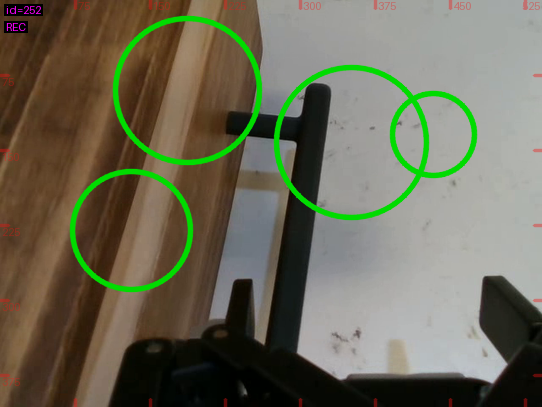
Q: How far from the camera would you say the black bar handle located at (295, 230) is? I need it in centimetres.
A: About 25.0 cm
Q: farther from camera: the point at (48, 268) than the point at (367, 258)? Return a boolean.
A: False
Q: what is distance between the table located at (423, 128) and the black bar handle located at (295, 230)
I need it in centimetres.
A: About 14.7 cm
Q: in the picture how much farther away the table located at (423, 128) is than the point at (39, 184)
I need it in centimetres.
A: About 15.2 cm
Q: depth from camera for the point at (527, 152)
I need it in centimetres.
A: About 33.1 cm
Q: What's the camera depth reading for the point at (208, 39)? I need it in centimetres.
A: About 24.1 cm
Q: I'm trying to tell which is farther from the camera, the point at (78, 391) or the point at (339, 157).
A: The point at (339, 157)
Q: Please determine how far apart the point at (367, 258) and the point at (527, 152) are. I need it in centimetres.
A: About 12.6 cm
